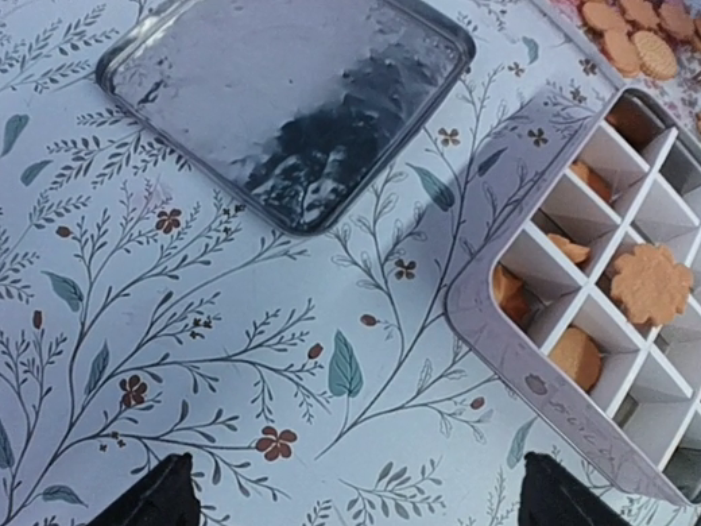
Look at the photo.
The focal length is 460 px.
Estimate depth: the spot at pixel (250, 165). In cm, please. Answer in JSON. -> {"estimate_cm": 24.1}
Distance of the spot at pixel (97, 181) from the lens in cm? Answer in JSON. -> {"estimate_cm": 23.1}
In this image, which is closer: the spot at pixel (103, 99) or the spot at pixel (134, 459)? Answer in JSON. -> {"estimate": "spot at pixel (134, 459)"}
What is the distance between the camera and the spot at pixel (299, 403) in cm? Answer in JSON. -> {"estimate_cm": 21.5}
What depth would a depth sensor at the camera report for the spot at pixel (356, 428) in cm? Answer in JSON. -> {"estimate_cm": 21.5}
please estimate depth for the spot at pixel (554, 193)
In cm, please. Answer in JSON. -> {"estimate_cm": 23.0}
